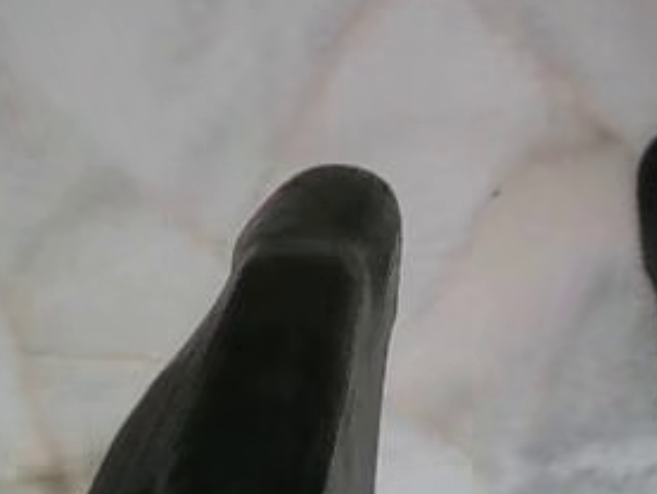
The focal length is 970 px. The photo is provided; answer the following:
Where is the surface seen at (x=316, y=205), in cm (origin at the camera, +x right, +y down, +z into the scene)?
(-0.1, -0.4, 9.1)

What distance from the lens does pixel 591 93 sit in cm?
62.8

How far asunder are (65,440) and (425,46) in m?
0.404

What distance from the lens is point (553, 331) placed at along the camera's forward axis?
661mm

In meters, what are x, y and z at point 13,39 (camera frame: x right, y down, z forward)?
(-0.230, -0.155, 0.744)

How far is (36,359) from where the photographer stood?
0.785m

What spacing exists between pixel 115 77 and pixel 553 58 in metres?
0.318

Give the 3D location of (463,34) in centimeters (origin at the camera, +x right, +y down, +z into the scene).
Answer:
(9.3, -14.5, 64.6)

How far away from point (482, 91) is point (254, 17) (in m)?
0.170

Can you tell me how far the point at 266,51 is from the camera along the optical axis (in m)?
0.687

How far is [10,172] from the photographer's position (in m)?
0.765

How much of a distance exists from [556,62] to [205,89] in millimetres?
251

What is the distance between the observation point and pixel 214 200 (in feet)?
2.353

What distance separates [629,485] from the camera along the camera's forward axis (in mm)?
664

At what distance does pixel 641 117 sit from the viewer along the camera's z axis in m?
0.622

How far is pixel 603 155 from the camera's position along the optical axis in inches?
24.92
